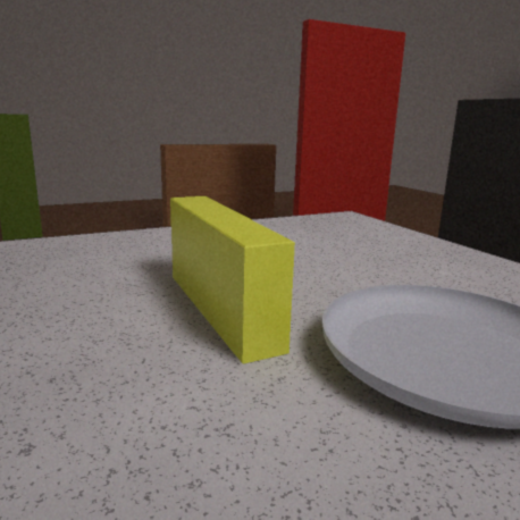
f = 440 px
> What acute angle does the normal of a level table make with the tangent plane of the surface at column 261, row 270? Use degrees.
0
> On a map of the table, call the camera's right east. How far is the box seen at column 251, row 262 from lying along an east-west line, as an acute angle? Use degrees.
64
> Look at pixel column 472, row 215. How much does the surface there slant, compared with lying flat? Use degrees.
90
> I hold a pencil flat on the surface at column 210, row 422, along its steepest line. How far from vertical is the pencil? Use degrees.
90
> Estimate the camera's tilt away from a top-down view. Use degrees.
72
